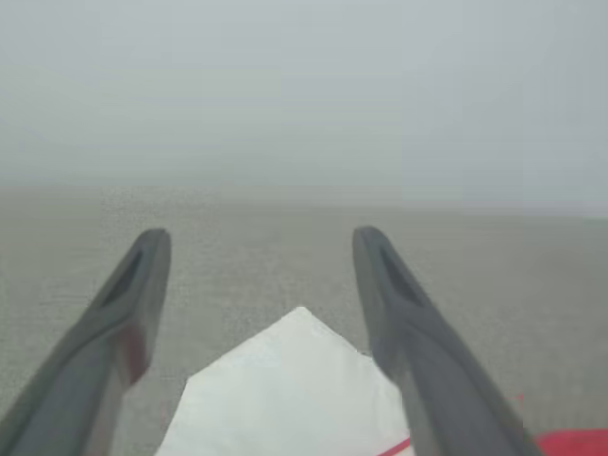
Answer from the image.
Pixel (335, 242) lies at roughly 41.7cm from the camera.
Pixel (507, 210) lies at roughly 73.7cm from the camera.
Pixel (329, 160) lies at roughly 60.2cm from the camera.
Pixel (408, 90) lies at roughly 56.4cm from the camera.
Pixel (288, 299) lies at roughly 34.4cm from the camera.
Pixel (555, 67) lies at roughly 59.3cm from the camera.
